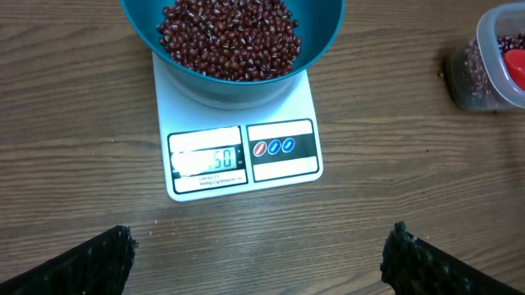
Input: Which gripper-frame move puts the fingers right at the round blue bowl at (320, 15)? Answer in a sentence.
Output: Relative to the jaws and in their own frame, the round blue bowl is 5.0 cm right, 7.5 cm up and 18.9 cm forward.
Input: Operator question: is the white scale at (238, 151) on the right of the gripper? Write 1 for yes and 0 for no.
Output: 0
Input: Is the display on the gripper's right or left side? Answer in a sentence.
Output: For alignment with the display, the direction of travel is left.
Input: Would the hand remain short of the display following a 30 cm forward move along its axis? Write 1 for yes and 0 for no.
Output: 0
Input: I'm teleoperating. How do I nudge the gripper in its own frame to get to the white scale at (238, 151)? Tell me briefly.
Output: Move 2.4 cm left, 4.2 cm down and 15.7 cm forward.
